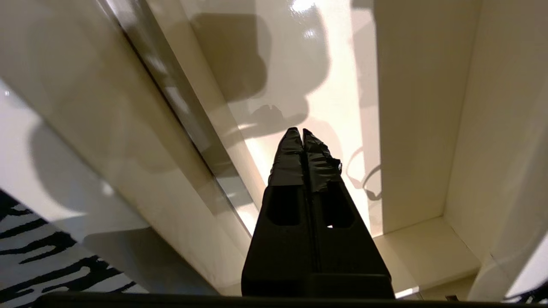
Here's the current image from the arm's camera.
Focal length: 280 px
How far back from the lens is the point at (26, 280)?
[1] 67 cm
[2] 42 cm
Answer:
[1] 67 cm
